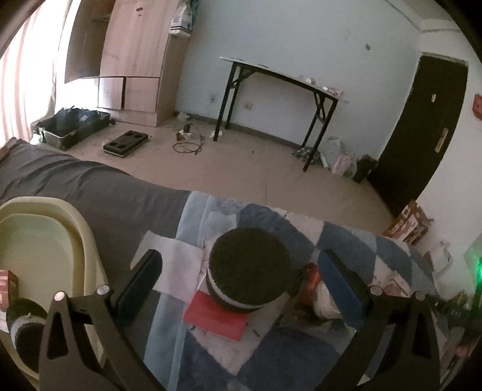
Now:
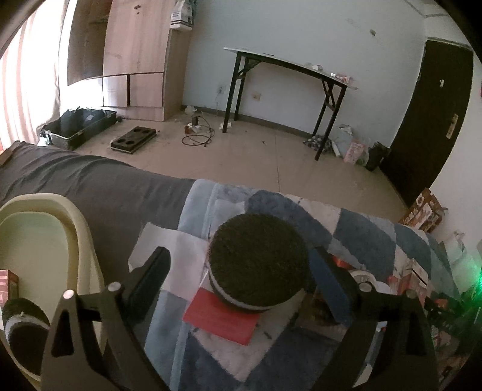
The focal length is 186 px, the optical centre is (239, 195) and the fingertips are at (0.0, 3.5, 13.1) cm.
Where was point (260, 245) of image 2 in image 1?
[250, 254]
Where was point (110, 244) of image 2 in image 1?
[111, 249]
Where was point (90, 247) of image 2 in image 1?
[94, 252]
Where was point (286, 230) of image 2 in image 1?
[272, 241]
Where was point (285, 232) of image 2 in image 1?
[271, 242]
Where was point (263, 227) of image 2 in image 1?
[253, 239]
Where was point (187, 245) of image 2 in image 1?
[183, 253]
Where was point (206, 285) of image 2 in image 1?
[203, 288]
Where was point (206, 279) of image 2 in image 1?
[203, 283]
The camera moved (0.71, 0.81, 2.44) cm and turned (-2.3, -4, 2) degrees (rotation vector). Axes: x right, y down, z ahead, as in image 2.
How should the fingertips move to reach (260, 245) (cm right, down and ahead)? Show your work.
Same point in image 1: (250, 254)
Lens distortion: small
Corrected for the turn = (250, 254) rotated by (2.3, 4, -2) degrees = (265, 246)
Disparity in x = 265 − 260 = 5 px, too small to triangulate
Estimated depth ≈ 12.9 cm
Right of the camera = (x − centre x) × depth / focal length = (260 − 239) × 12.9 / 186 = 1.5 cm
Down from the camera = (y − centre y) × depth / focal length = (245 − 195) × 12.9 / 186 = 3.5 cm
From the fingertips = (right, down, depth) − fingertips = (1.5, 3.5, 12.9) − (0.0, 3.5, 13.1) = (1.5, 0.0, -0.2) cm
Would the fingertips close on that exact spot? yes
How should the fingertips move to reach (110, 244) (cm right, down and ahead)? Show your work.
Same point in image 1: (111, 249)
Lens distortion: large, but it has little effect on this depth
Corrected for the turn = (111, 249) rotated by (2.3, 4, -2) degrees = (132, 243)
Disparity in x = 132 − 110 = 22 px
Pixels from centre = 132 − 239 = -107 px
Depth = (focal length × move right − pixels from centre × move ahead) / disparity = (186 × 0.71 − (-107) × 2.44) / 22 = (132.06 − (-261.08)) / 22 = 393.14 / 22 = 17.9 cm
Right of the camera ≈ -15.6 cm
Down from the camera ≈ 5.9 cm
From the fingertips = (right, down, depth) − fingertips = (-15.6, 5.9, 17.9) − (0.0, 3.5, 13.1) = (-15.6, 2.4, 4.8) cm
Would the fingertips close on that exact spot? no
